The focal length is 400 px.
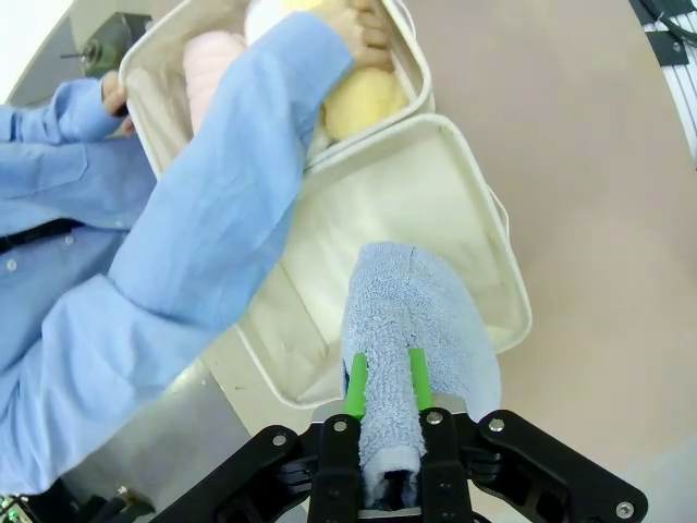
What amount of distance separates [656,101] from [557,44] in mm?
146

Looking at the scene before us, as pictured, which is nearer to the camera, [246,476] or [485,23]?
[246,476]

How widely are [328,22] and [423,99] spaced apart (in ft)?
0.453

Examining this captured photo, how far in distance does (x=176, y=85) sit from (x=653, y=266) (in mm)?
649

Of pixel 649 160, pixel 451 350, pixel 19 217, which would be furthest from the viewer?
pixel 649 160

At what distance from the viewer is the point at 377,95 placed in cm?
36.5

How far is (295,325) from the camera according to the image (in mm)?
491

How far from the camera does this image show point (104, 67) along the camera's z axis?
3.200 ft

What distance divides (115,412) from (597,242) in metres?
0.554

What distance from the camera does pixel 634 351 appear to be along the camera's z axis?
437 mm

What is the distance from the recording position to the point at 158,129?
38.8 centimetres

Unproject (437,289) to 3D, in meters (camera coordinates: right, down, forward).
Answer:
(0.044, 0.011, 0.191)

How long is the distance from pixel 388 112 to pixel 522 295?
0.714 feet

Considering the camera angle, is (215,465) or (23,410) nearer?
(23,410)

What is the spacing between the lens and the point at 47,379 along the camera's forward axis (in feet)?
0.908

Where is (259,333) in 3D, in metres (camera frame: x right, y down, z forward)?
(-0.099, 0.076, 0.433)

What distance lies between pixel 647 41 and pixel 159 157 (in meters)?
0.594

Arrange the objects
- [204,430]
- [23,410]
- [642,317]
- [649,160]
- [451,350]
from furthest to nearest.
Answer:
[204,430] > [642,317] > [649,160] > [23,410] > [451,350]

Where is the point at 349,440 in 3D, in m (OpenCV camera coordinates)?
(0.000, 0.047, 0.100)

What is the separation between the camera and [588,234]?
16.40 inches

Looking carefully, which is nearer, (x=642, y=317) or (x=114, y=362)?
(x=114, y=362)

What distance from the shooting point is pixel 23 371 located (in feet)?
0.936

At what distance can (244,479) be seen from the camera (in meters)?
0.088
